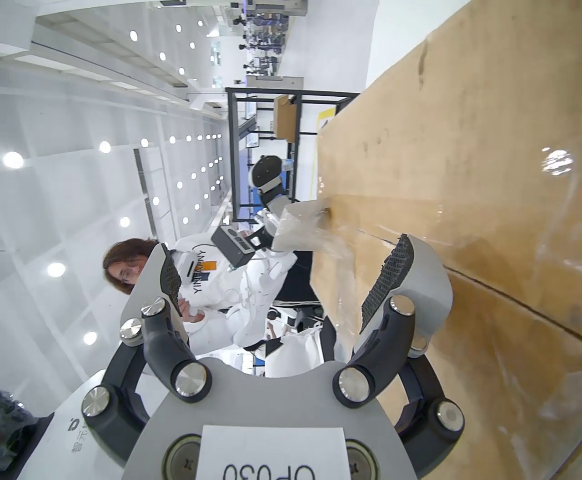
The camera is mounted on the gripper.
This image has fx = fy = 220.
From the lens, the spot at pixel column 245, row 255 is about 33 cm away.
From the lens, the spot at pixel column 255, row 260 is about 48 cm away.
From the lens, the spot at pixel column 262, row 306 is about 55 cm away.
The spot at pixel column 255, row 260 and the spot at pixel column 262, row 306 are 14 cm apart.
